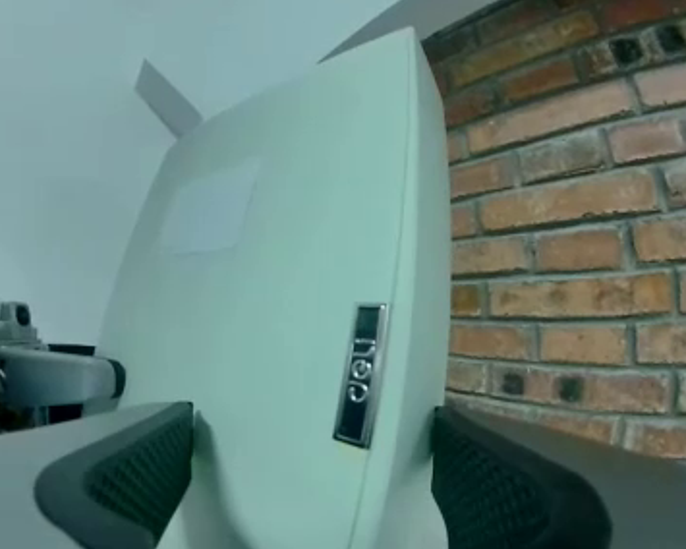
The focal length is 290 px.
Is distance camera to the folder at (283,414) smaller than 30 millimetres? No
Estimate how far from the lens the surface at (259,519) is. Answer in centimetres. 6.6 centimetres
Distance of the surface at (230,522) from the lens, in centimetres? 6.9 centimetres
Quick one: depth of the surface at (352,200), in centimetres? 9.0 centimetres
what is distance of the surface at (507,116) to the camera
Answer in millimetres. 361 millimetres
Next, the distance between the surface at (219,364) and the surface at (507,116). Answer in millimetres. 460 millimetres
